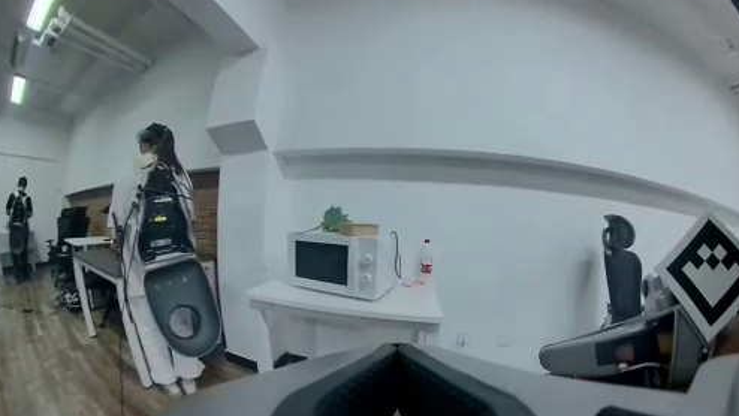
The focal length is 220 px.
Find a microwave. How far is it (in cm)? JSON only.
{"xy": [358, 267], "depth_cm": 84.4}
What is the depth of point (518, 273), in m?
1.262
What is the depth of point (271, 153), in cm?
126.4
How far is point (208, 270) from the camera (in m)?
1.492
